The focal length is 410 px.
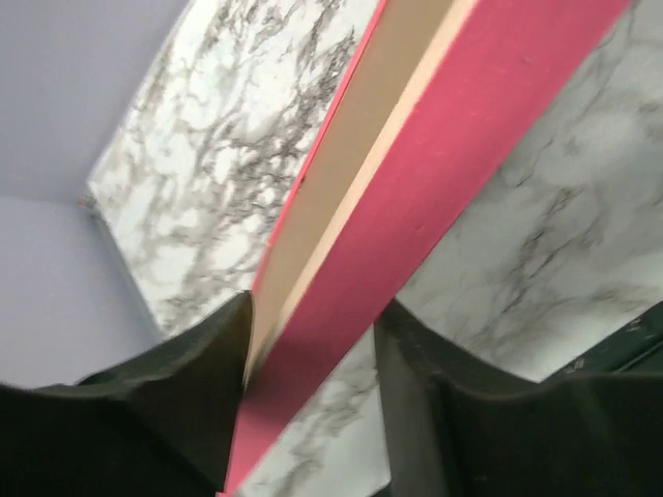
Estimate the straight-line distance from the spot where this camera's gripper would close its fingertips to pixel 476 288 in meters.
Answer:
0.287

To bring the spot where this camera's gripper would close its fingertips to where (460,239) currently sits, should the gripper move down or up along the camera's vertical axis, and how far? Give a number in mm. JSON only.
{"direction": "up", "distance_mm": 32}

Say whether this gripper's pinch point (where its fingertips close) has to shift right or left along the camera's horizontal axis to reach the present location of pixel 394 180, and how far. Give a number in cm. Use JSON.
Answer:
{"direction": "right", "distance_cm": 1.7}

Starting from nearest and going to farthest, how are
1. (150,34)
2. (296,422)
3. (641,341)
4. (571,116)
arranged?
(641,341) < (571,116) < (296,422) < (150,34)

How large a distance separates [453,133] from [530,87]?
0.044ft

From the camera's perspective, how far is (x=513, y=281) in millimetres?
379

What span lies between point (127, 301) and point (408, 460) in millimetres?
730

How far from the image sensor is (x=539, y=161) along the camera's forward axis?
37.0cm

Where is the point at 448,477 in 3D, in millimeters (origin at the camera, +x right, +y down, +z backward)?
(18, 36, -65)

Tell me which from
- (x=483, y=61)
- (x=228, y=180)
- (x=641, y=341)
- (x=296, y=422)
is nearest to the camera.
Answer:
(x=483, y=61)

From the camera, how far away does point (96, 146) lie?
736mm

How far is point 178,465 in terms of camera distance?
0.072m

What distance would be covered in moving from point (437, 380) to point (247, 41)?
0.605 metres

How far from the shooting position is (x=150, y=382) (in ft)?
0.231

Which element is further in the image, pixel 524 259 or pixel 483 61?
pixel 524 259

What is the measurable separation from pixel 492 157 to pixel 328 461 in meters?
0.480

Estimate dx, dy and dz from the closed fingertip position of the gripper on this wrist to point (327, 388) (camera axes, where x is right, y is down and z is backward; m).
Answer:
(-0.001, 0.141, -0.330)

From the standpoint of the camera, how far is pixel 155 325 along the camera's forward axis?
2.123 feet

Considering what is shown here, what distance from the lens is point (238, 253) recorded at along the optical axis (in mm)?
557

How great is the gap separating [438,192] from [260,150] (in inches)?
19.66

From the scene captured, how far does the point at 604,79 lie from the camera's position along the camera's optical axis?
348mm

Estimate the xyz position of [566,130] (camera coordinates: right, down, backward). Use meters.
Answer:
(0.208, -0.110, -0.360)

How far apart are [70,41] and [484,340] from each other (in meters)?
0.691

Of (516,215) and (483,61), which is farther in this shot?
(516,215)

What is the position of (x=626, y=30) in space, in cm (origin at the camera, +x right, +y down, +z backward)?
(24.8, -18.9, -34.1)

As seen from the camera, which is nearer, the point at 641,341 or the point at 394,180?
the point at 394,180

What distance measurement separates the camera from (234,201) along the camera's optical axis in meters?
0.565
